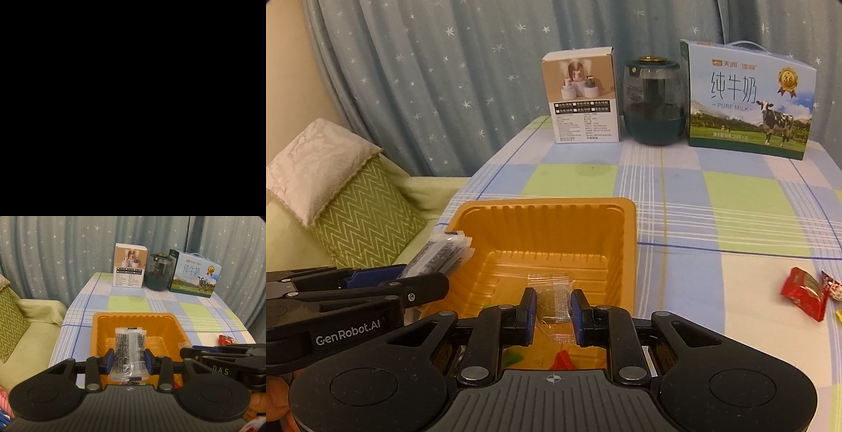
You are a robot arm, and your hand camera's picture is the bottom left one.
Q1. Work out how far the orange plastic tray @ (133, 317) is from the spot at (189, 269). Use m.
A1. 0.411 metres.

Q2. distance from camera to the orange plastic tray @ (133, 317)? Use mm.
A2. 306 millimetres.

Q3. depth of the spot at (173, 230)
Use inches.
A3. 19.8 inches.

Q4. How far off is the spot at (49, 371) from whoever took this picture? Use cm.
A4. 6.9 centimetres.

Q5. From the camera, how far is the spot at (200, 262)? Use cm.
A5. 47.8 centimetres.

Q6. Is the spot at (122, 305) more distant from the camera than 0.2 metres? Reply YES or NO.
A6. YES.

